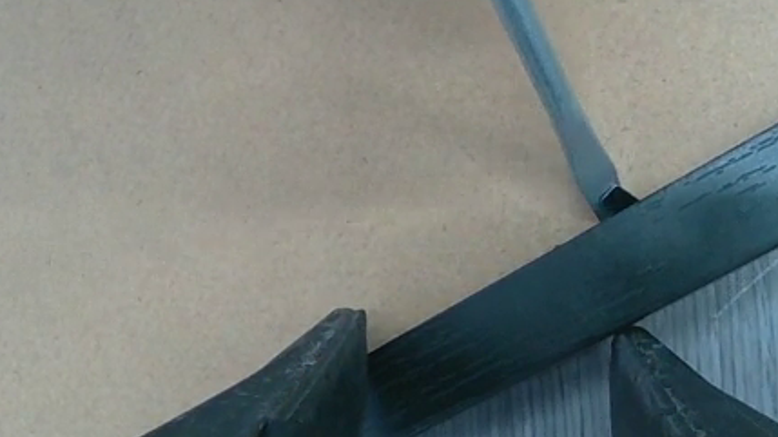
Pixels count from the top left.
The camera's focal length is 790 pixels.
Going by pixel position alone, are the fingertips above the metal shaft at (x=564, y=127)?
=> no
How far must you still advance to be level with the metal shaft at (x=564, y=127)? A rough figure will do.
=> around 0.03 metres
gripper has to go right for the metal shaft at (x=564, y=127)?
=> yes
